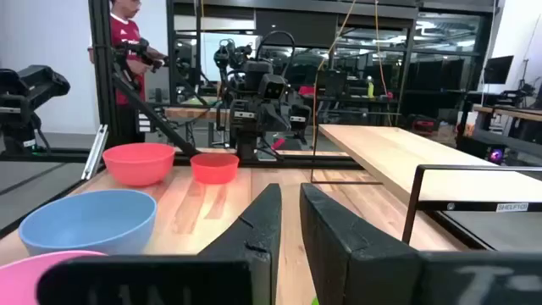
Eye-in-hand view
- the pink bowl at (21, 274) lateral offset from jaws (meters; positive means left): 0.246
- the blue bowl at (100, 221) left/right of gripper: left
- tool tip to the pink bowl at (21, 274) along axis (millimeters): 107
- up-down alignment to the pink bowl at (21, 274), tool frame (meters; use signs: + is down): 0.142
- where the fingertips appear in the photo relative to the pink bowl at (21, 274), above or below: above
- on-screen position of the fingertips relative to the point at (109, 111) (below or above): below
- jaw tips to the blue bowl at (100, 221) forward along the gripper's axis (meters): 0.252
